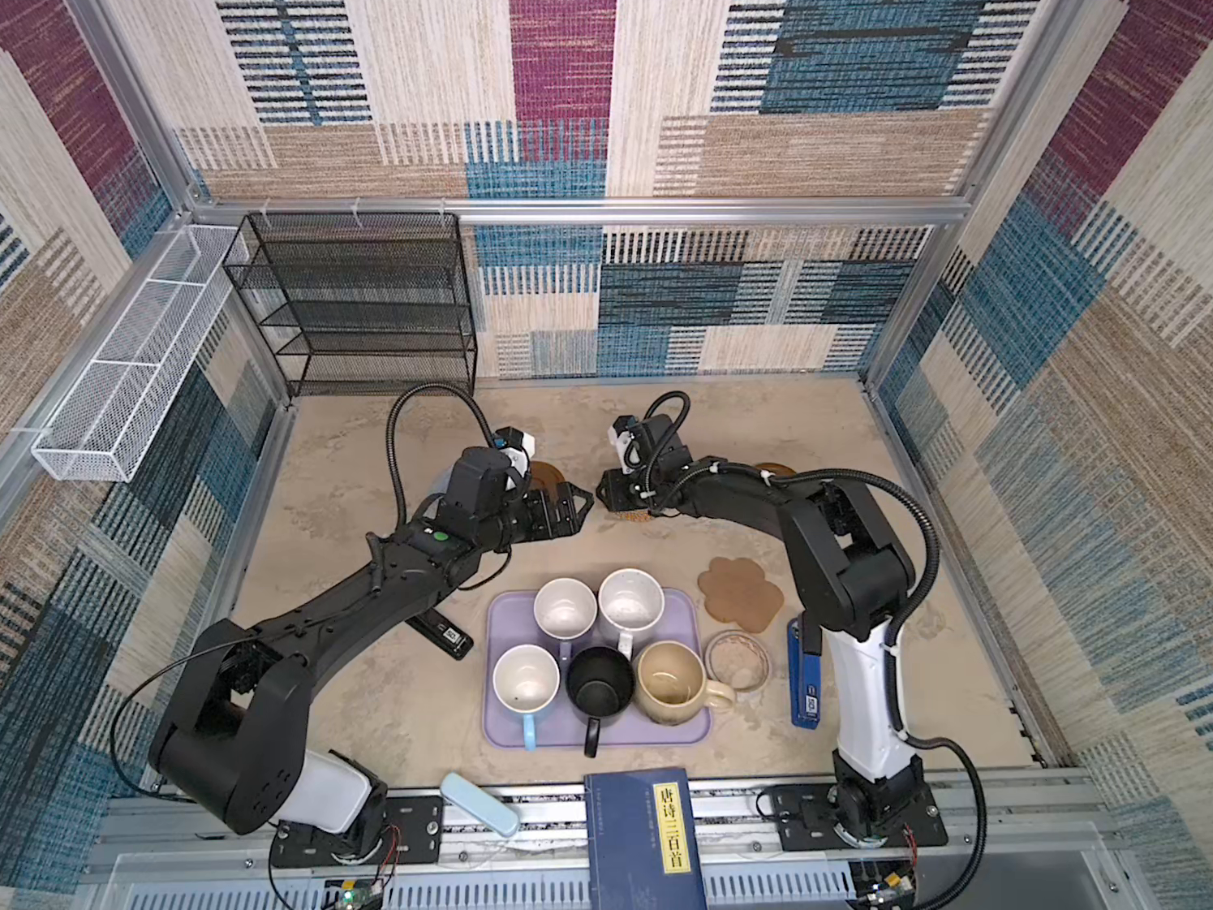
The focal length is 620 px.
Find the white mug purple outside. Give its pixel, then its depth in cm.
(565, 610), 90.0 cm
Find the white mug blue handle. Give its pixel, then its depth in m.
(526, 678), 0.849 m
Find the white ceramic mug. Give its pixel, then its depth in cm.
(632, 602), 91.1 cm
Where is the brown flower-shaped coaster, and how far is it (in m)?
(737, 591), 0.934 m
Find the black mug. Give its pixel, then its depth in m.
(600, 682), 0.845 m
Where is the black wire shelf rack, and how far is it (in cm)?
(349, 302), 111.3 cm
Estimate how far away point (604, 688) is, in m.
0.840
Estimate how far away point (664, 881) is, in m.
0.704
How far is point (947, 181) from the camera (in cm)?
95.3
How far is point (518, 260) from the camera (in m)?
1.058
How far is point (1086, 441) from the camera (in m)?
0.768
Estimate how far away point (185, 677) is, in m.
0.449
